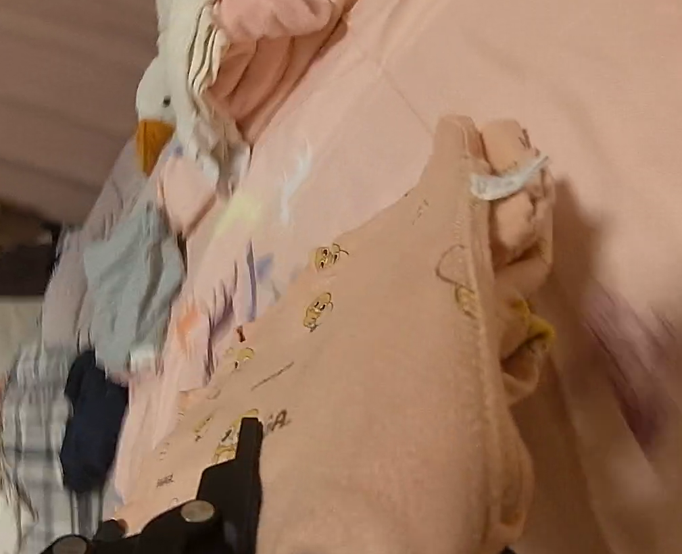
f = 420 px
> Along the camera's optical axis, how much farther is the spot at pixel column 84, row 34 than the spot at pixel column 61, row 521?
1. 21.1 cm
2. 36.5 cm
2. 36.5 cm
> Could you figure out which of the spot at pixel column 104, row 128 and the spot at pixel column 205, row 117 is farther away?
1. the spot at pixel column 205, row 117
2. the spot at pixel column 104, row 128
2. the spot at pixel column 104, row 128
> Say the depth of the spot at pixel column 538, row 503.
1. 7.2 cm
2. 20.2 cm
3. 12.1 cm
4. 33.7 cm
3. 12.1 cm
